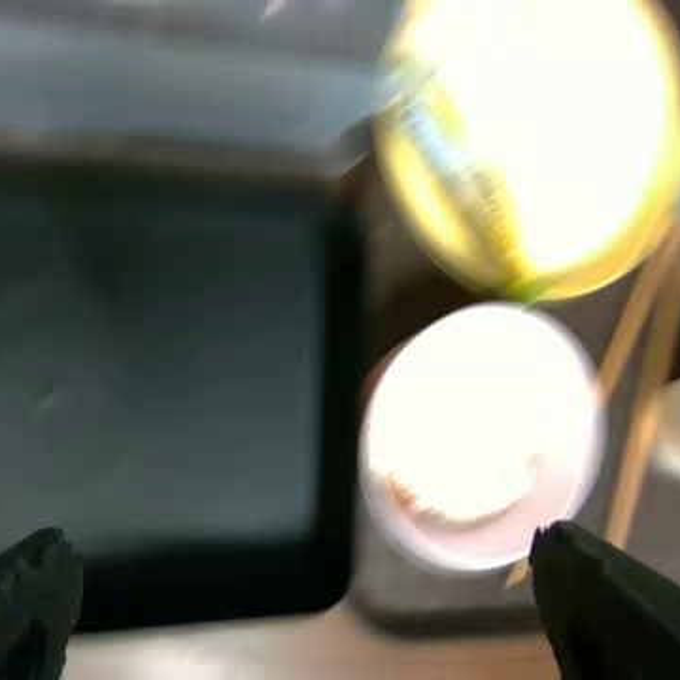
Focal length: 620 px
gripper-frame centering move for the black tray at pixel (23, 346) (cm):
11.9 left / 4.6 down
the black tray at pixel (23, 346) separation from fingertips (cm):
20.8
